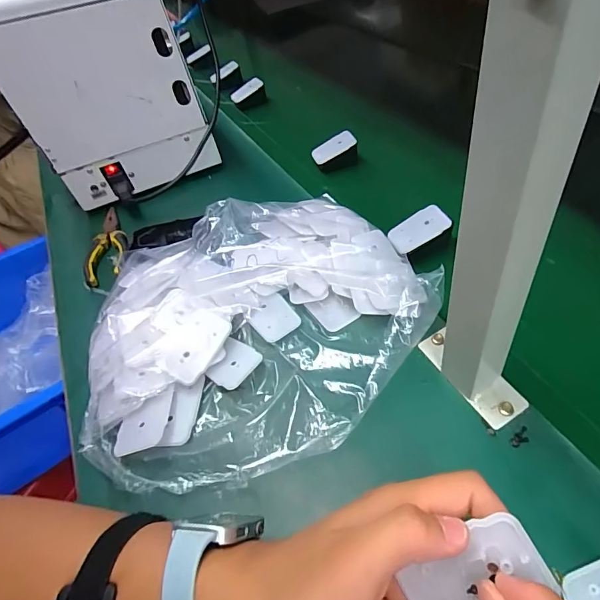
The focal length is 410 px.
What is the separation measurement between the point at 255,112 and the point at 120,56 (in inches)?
14.21

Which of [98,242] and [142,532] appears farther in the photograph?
[98,242]

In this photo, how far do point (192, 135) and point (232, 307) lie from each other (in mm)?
327

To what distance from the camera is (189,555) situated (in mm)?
239

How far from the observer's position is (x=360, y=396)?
36.6 cm

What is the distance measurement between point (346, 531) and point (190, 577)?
0.09m

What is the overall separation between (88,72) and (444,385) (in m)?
0.55

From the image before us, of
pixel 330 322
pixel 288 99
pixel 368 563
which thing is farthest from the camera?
pixel 288 99

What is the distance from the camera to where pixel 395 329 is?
35.2 cm

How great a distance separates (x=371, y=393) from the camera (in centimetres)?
36.5

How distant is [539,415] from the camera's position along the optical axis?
0.33 meters

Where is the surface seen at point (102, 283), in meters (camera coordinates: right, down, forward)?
(-0.237, -0.024, 0.532)

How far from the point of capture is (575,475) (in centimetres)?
29.7

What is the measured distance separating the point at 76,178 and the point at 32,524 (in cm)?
44.0

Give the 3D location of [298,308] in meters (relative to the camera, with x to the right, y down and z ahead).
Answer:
(0.001, 0.007, 0.441)

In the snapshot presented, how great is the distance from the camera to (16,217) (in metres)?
1.30

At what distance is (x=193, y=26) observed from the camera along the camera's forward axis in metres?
1.03

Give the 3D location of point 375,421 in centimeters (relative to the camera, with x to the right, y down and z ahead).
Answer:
(6.6, 10.0, 35.0)

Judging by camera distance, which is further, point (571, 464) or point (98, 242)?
point (98, 242)

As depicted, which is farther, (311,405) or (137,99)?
(137,99)

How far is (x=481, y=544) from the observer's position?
0.636ft

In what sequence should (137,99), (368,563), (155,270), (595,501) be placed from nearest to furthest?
1. (368,563)
2. (595,501)
3. (155,270)
4. (137,99)

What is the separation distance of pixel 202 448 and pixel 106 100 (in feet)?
1.49
